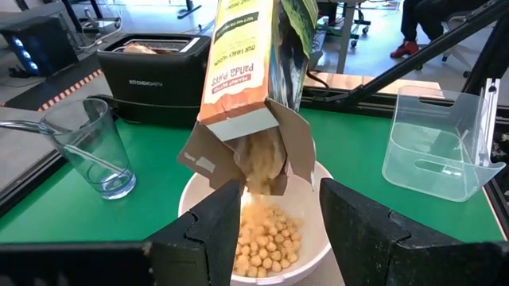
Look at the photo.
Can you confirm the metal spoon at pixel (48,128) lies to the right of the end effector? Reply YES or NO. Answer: NO
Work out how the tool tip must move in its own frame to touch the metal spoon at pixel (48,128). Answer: 0.270 m left, 0.032 m down, 0.207 m forward
